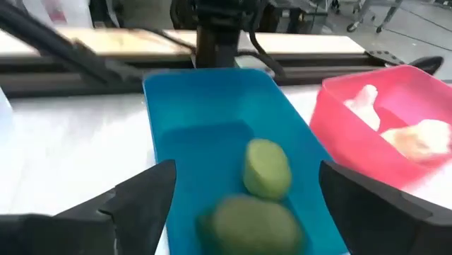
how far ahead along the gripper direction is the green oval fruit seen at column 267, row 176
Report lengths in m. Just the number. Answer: 0.054
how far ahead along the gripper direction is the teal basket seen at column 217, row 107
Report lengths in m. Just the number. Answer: 0.151
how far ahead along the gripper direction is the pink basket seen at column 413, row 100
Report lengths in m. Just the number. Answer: 0.217
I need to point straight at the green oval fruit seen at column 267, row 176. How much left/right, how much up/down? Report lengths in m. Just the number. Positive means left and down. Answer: [-0.019, +0.039]
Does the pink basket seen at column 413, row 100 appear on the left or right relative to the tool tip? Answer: right
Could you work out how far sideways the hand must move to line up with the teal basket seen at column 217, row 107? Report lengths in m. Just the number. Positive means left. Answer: +0.022
